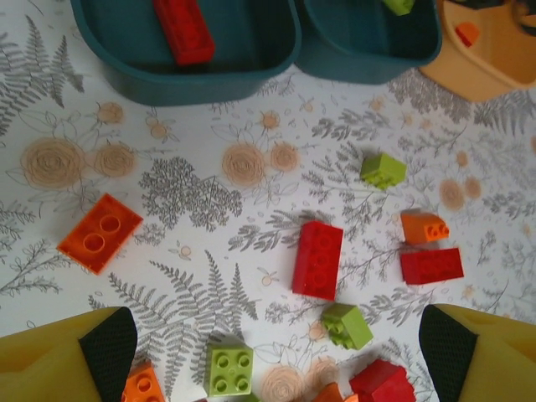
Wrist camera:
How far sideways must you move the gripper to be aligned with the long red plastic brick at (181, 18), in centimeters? My estimate is 7.8 centimeters to the left.
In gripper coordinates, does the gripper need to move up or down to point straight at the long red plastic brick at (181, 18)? It's up.
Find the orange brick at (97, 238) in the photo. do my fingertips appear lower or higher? The fingertips are lower in the photo.
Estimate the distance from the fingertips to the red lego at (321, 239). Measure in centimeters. Around 19.3 centimeters to the red lego at (321, 239).
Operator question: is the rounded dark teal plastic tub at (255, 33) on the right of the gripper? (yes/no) no
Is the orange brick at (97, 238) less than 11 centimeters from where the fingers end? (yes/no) no
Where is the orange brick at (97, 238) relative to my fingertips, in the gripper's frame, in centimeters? You'd move 12.0 centimeters to the left, 4.7 centimeters down and 11.8 centimeters forward.
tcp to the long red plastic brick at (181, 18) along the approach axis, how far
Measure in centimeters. Approximately 24.2 centimeters.
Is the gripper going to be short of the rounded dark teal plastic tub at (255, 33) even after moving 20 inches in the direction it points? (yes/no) no
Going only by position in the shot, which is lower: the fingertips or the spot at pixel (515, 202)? In the shot, the fingertips appear lower than the spot at pixel (515, 202).
